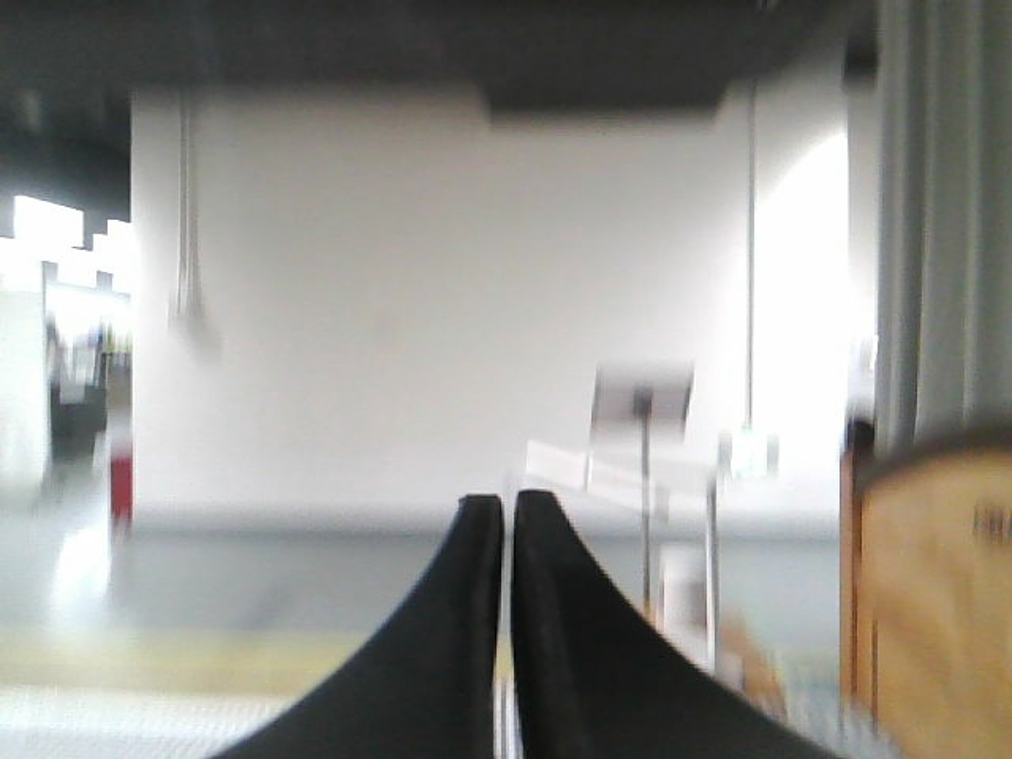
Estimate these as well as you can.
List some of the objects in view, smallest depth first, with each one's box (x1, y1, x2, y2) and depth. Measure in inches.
gray curtain: [876, 0, 1012, 449]; 52.6 in
black music stand: [587, 365, 693, 615]; 101.1 in

